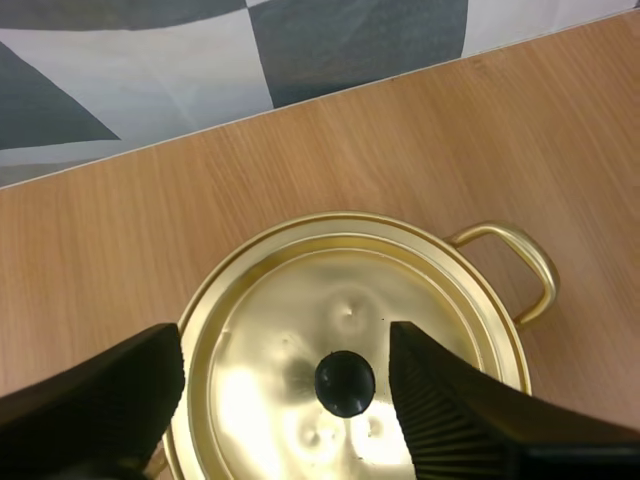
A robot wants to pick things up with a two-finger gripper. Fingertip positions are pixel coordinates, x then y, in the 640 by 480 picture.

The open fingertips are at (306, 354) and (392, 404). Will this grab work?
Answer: Yes

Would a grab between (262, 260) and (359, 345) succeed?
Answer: No

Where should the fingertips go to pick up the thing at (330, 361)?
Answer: [[321, 334], [375, 433]]

